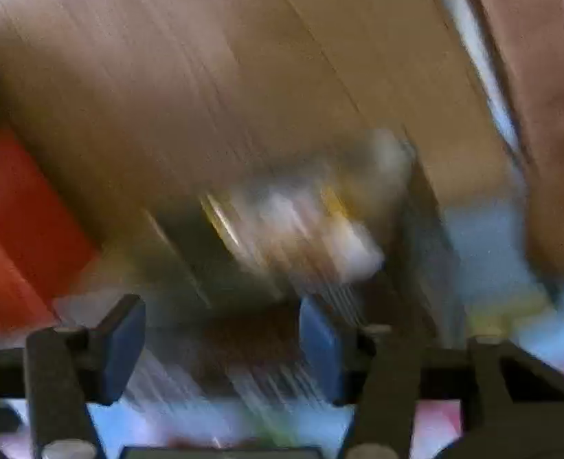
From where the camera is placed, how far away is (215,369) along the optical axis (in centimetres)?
25.5

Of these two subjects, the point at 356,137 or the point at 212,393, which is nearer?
the point at 212,393

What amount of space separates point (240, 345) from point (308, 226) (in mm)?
107

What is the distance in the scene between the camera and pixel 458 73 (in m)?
0.322

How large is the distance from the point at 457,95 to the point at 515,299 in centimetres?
15.6

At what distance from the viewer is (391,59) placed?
1.078ft

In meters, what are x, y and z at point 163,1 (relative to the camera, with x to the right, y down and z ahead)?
(-0.084, -0.167, 0.342)

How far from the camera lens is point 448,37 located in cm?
30.7

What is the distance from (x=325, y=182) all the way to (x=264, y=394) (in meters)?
0.133

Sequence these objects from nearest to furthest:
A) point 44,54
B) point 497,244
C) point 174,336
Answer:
point 174,336
point 497,244
point 44,54

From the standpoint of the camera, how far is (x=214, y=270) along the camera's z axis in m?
0.366

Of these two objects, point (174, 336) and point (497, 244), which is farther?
point (497, 244)

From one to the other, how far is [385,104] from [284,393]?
0.212 metres

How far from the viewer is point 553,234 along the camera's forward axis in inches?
10.10

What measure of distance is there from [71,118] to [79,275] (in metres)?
0.163

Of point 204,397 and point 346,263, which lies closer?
point 346,263

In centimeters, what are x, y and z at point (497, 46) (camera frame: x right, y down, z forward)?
(14.1, -11.3, 29.3)

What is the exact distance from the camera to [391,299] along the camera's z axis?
0.199 metres

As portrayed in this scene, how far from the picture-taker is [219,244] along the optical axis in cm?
36.0

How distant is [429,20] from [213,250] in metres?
0.217

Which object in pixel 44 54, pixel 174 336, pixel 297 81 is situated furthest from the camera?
pixel 44 54

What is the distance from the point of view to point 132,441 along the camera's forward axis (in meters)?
0.294

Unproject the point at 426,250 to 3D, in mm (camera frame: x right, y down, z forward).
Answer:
(71, 11, 244)
